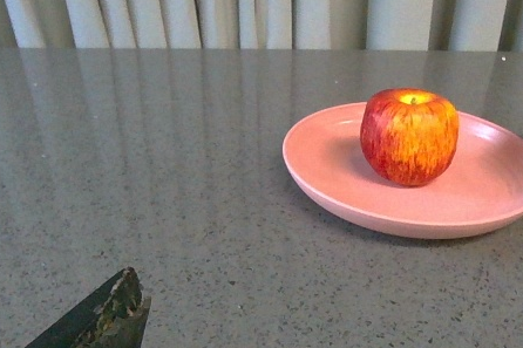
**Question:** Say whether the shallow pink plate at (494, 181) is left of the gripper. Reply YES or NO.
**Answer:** NO

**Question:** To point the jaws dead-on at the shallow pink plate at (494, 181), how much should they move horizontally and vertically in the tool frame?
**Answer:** The gripper should go 15 cm to the right and 11 cm down.

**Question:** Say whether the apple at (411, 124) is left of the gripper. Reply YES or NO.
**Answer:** NO

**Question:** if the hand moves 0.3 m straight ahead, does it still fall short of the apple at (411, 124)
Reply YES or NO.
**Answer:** NO

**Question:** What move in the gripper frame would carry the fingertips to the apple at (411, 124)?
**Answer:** The fingertips will meet the apple at (411, 124) after a gripper-frame move of 8 cm to the right, 6 cm down and 22 cm forward.

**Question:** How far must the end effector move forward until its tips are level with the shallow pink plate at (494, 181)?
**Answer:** Estimated 23 cm.

